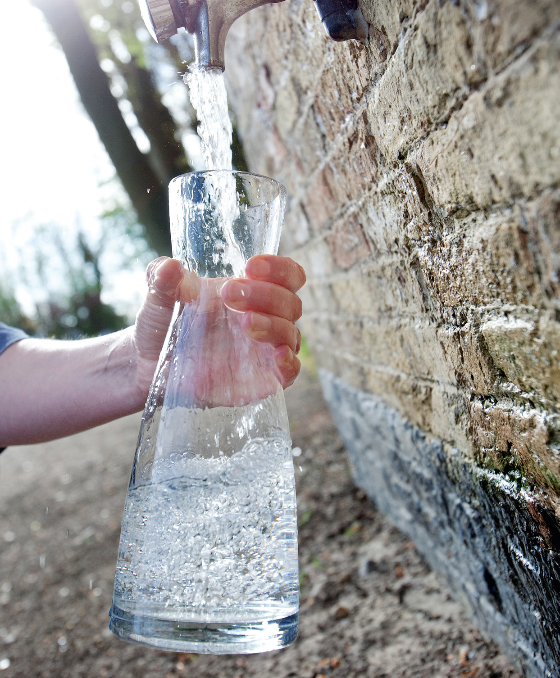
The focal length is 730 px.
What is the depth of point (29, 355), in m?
0.563
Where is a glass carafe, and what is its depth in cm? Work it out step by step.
Pixel: (211, 449)
Edges: (205, 648), (225, 171)
Size in pixels = √((225 - 205)² + (648 - 171)²) = 477 px
True size ≈ 26.5 cm
Distance = focal length · true size / size in pixels = 730 · 26.5 / 477 = 40.6 cm
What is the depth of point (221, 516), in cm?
38.7
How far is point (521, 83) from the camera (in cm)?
29.2
